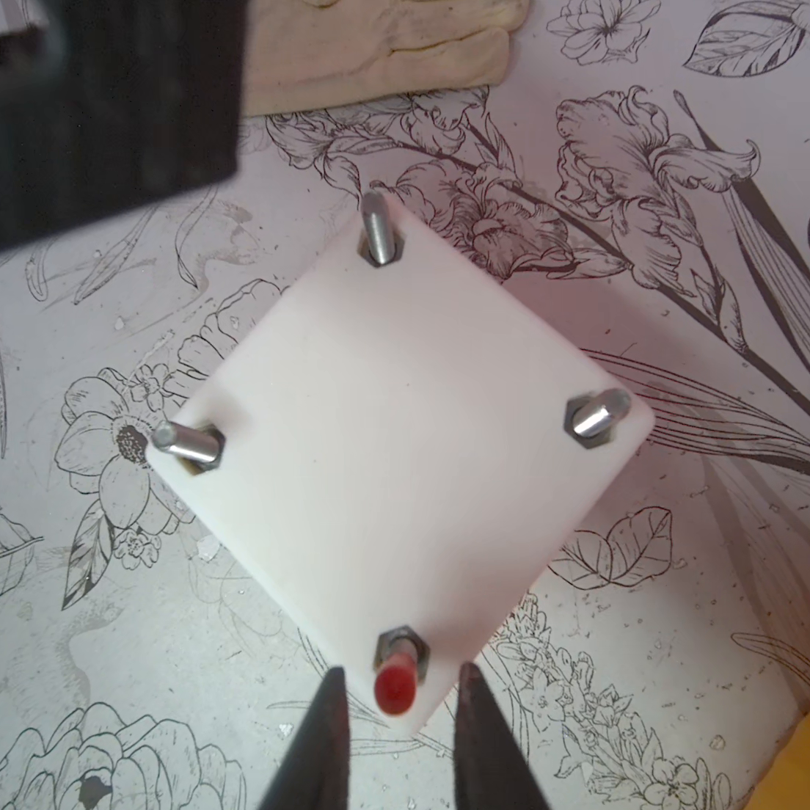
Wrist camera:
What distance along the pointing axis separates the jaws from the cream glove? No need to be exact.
28cm
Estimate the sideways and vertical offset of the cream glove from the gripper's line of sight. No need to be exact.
0cm to the left, 14cm up
